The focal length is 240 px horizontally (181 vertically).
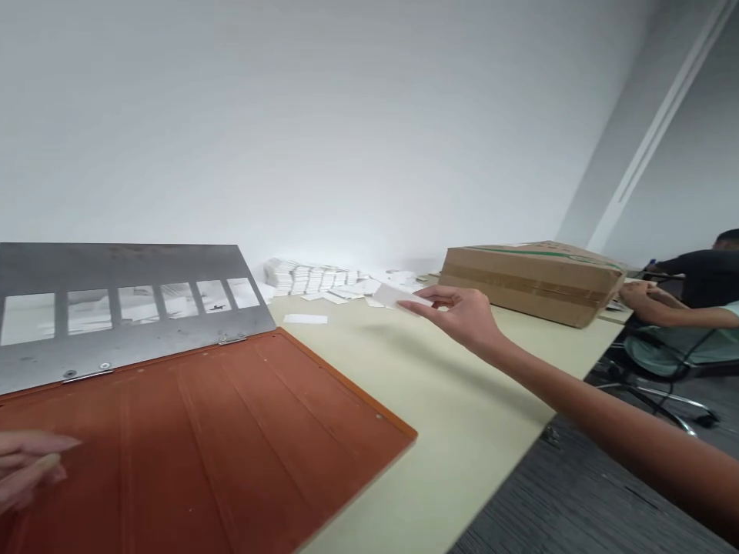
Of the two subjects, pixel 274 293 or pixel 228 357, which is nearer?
pixel 228 357

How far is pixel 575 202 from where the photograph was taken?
188.1cm

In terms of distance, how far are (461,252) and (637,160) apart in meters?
1.89

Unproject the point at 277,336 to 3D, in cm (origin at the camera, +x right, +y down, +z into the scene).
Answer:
(-14.5, 12.4, 36.5)

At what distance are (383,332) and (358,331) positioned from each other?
0.04 m

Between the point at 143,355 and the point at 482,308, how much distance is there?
411 mm

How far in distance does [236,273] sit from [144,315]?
16.6 centimetres

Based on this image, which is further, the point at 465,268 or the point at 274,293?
the point at 465,268

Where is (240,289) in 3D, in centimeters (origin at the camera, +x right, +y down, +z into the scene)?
(-29.0, 3.8, 51.2)

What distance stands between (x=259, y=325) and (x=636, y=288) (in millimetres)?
1341

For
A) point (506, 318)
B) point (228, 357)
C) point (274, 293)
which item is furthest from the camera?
point (506, 318)

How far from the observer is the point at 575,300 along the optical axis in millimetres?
610

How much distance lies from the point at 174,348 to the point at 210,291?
245 mm

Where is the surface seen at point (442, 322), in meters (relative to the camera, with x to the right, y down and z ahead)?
(0.085, 0.072, 0.300)

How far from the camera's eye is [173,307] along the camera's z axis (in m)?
0.37

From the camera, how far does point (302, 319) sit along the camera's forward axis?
464 mm

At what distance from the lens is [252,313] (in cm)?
37.2

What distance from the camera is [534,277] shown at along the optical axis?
649mm

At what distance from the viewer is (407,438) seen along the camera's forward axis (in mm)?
226

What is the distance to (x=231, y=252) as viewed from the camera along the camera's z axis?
42.5 centimetres

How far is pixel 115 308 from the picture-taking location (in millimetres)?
279

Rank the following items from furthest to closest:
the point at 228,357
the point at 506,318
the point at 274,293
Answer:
the point at 506,318 → the point at 274,293 → the point at 228,357
